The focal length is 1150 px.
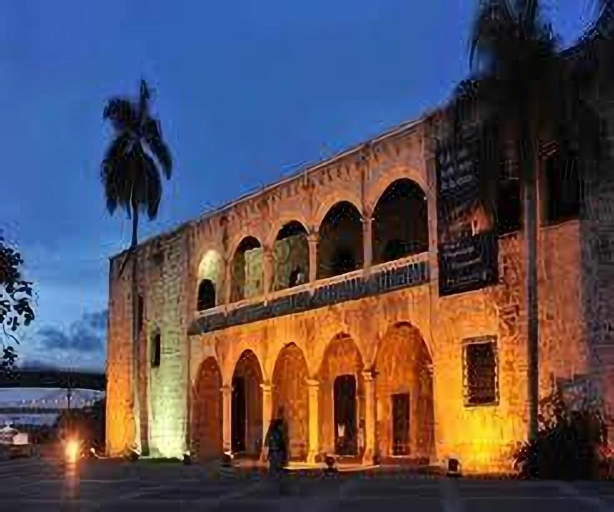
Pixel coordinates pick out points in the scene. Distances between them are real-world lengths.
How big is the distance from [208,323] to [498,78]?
19394mm

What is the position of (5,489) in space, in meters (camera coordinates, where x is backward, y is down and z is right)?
(-24.00, 4.86, -6.28)

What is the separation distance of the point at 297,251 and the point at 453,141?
11.0 meters

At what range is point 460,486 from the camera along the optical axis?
69.8 ft

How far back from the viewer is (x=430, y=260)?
28.4 metres

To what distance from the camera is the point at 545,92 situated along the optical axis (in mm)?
23188

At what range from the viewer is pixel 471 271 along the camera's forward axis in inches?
1048

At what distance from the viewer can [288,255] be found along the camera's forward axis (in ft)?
122

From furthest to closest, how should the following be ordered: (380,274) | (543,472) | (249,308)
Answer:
(249,308) → (380,274) → (543,472)

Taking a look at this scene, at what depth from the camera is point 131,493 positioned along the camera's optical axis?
21.4 m

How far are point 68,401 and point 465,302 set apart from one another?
53.7m

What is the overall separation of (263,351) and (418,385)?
6.77 metres

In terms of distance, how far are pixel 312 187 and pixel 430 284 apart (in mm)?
6648

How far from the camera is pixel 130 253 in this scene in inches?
1825

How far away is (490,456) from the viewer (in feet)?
84.8

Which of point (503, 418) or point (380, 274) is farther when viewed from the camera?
point (380, 274)

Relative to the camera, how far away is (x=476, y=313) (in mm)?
26547

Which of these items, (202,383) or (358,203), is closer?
(358,203)

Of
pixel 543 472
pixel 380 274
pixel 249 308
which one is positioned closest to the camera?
pixel 543 472

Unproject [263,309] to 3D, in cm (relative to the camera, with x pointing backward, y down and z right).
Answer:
(-3656, 170, -140)

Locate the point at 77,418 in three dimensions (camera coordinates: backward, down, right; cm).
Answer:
(-6259, 881, -1251)

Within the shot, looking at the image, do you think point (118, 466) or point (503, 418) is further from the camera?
point (118, 466)

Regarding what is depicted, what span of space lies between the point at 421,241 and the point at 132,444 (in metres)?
18.4
